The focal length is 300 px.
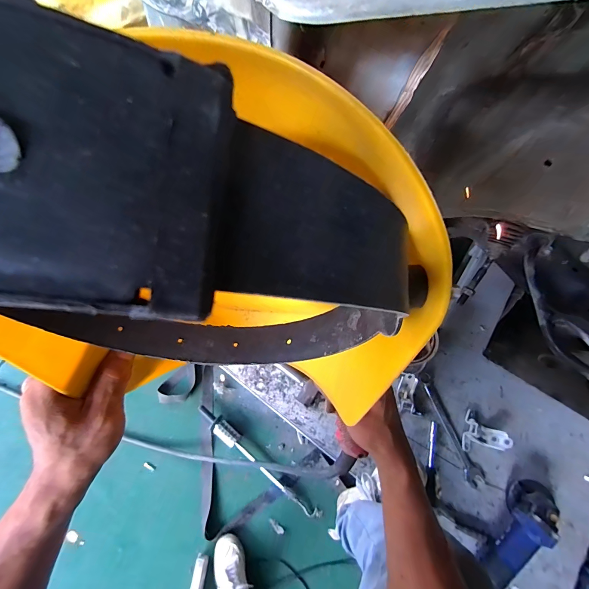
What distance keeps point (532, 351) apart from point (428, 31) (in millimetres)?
1578

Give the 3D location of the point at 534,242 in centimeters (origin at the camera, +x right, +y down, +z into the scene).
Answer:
(52.2, -11.3, 64.8)

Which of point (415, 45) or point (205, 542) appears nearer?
point (415, 45)

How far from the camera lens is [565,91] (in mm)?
340

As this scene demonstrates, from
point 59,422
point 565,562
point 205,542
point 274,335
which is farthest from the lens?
point 205,542

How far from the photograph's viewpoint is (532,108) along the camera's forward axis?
0.37 m

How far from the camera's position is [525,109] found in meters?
0.38

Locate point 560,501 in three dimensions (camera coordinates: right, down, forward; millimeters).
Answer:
(662, 516, 741)

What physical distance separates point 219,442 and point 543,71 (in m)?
1.39

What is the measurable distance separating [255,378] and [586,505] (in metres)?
0.88

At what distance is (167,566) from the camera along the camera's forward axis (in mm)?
1106

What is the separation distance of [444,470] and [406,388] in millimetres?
216

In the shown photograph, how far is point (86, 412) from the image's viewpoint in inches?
9.04

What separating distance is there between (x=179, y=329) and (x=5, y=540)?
21.5 centimetres

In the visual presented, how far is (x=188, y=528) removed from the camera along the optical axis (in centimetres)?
114.9

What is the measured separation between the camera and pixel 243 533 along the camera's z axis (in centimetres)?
113.7

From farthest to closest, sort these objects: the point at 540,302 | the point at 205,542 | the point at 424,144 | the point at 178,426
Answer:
the point at 178,426
the point at 205,542
the point at 540,302
the point at 424,144

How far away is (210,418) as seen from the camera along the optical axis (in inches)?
52.56

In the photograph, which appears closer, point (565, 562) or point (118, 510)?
point (565, 562)

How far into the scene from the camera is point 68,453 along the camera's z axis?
225 mm

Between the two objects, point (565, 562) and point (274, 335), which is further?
point (565, 562)

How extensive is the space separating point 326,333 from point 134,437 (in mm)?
1439

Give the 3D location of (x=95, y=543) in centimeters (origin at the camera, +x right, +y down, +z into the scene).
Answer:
(-77.3, 96.6, 115.4)
